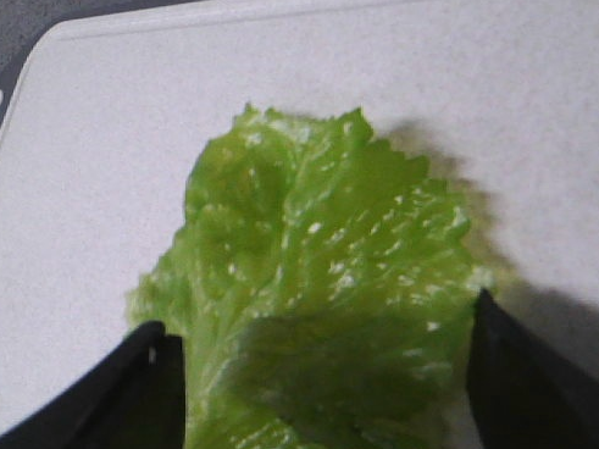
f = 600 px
> Would the gripper still be short of the lettuce near x=316, y=282 after advancing 10 millimeters in the direction it points? (yes/no)
Yes.
> how far left or right do the fingers have to go to be in line with the lettuce near x=316, y=282
Left by 2 millimeters.
> Tell me whether the lettuce near x=316, y=282 is above or below the gripper axis in the wrist view, and how far.
Up by 5 millimeters.
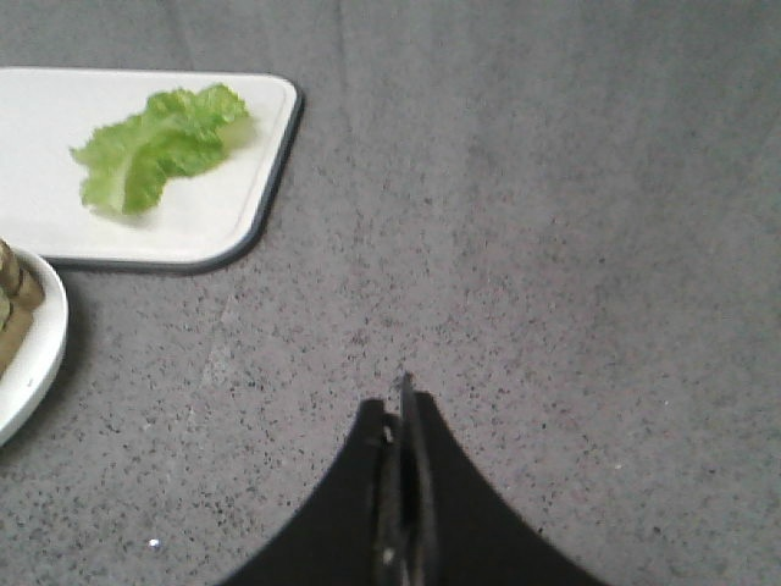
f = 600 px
> Would the gripper still be short of the thick bread near x=20, y=318 after advancing 90 millimeters in the direction it points? (yes/no)
Yes.
> how far left or right do the fingers have to go to be in line with the lettuce near x=169, y=141
Left by 167 millimeters.
> Tell me whether the lettuce near x=169, y=141 is above or below the gripper axis in the wrist view, and how far.
Up by 9 millimeters.
